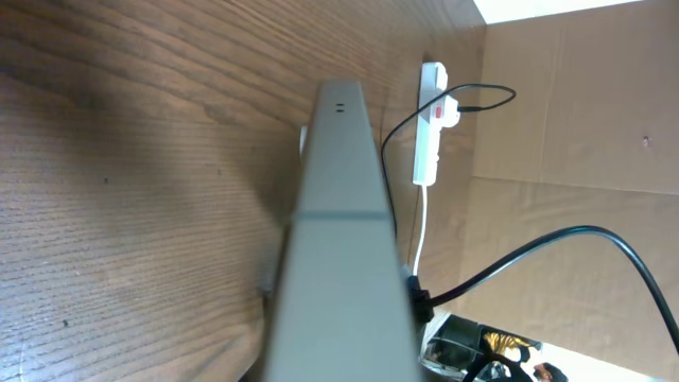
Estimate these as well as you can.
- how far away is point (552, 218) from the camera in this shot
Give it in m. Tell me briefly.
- Its depth is about 0.867 meters.
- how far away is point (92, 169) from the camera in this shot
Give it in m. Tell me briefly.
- Its depth is about 0.192 meters.
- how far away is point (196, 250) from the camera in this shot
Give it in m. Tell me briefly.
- Its depth is about 0.256 meters.
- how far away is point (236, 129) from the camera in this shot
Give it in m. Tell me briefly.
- Its depth is about 0.273 meters.
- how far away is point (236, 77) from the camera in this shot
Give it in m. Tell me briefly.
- Its depth is about 0.266 meters.
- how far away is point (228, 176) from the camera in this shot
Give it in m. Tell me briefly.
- Its depth is about 0.273 meters.
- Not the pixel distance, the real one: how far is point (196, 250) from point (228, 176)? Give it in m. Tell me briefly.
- Looks like 0.061 meters.
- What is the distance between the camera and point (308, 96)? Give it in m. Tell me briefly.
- Around 0.343 meters.
